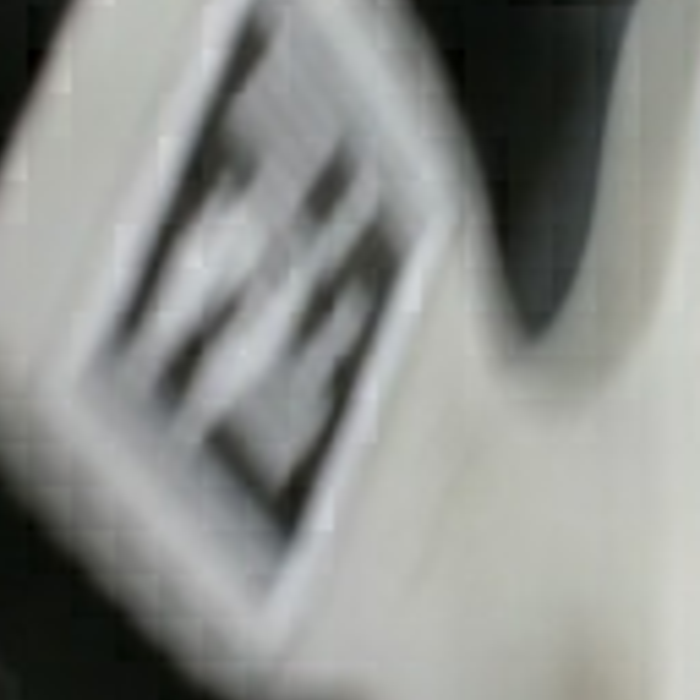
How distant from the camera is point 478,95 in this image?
0.408 feet

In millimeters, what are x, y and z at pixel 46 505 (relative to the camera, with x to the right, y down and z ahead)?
(-37, 11, 105)

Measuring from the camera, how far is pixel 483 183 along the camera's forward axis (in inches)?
4.96

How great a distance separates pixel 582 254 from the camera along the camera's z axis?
0.134 metres

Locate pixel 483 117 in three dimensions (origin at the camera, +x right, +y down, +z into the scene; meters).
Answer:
(0.020, -0.019, 0.125)

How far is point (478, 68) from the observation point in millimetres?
124

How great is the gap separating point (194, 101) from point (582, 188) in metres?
0.075

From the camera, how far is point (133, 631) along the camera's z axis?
4.38 inches

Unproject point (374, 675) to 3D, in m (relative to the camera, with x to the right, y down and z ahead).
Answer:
(0.002, 0.016, 0.076)

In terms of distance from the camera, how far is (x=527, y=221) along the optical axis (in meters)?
0.130

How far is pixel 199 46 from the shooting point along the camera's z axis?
78 mm

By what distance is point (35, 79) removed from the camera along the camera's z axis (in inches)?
3.94

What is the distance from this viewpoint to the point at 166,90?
0.253ft

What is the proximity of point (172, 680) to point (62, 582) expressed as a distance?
16 mm
